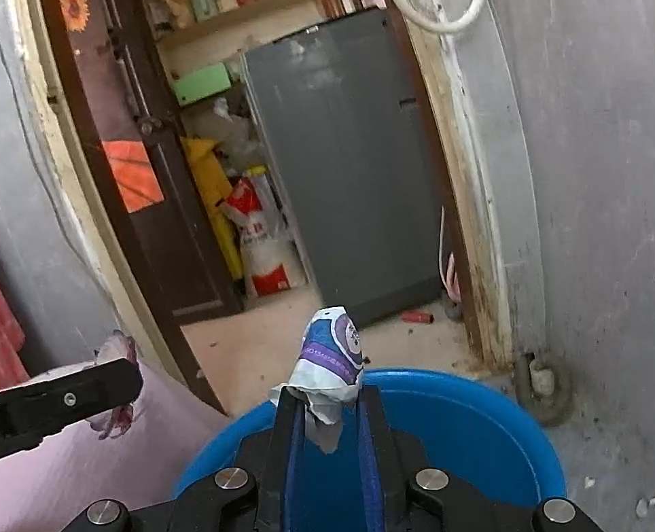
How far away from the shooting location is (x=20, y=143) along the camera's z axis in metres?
0.620

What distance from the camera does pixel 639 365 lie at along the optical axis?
493 mm

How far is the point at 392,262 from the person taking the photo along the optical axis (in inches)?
46.05

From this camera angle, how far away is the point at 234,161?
5.457 ft

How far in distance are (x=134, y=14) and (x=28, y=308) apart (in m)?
1.208

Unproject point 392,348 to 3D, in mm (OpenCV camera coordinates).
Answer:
(174, 221, 1096)

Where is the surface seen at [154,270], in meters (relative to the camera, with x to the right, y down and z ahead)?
(-0.677, 0.010, 1.544)

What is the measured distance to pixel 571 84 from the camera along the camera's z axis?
0.485m

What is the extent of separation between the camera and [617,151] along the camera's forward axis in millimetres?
441

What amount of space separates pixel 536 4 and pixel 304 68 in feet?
2.051

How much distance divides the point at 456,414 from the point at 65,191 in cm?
74.6

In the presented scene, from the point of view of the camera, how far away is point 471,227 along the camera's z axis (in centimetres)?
78.2

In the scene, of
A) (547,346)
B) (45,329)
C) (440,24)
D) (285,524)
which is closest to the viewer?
(285,524)

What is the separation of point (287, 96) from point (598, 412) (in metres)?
0.997

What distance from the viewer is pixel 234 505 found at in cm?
6.9

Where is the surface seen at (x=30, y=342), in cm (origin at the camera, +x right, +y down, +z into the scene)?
(-65.5, 15.8, 74.0)

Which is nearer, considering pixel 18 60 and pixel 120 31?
pixel 18 60

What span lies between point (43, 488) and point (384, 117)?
3.442ft

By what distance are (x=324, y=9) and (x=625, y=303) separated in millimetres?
1759

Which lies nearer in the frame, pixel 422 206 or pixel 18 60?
pixel 18 60

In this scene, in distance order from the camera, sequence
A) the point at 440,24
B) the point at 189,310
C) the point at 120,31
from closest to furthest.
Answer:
the point at 440,24
the point at 120,31
the point at 189,310

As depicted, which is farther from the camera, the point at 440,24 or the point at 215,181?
the point at 215,181

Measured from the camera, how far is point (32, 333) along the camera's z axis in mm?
737
